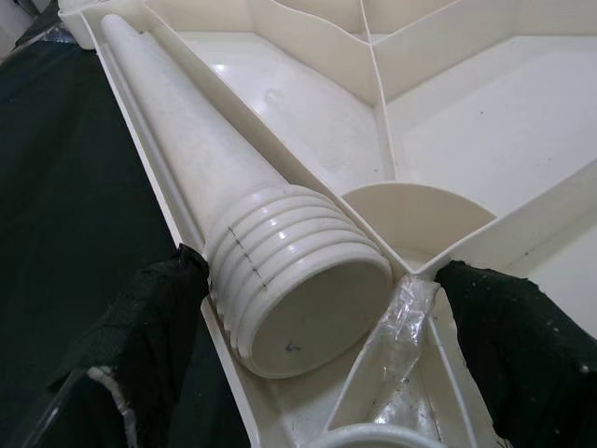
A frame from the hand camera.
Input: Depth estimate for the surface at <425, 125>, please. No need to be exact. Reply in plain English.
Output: The depth is 207 millimetres.
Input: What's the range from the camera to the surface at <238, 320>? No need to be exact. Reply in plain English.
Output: About 96 millimetres.
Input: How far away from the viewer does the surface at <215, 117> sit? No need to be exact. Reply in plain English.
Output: Its depth is about 172 millimetres.
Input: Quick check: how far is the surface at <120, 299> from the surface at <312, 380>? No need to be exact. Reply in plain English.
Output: Somewhere around 77 millimetres.
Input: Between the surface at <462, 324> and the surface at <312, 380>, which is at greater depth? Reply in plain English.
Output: Looks like the surface at <312, 380>.
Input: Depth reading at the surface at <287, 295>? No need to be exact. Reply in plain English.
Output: The depth is 94 millimetres.
